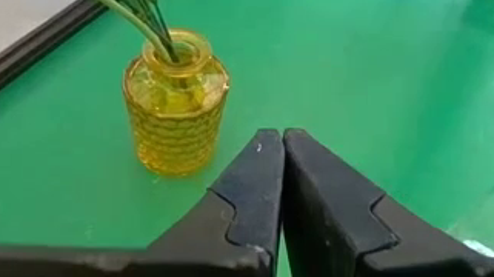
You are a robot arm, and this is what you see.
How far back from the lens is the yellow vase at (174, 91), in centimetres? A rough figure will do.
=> 32 centimetres
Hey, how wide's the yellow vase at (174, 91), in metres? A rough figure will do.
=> 0.06 metres
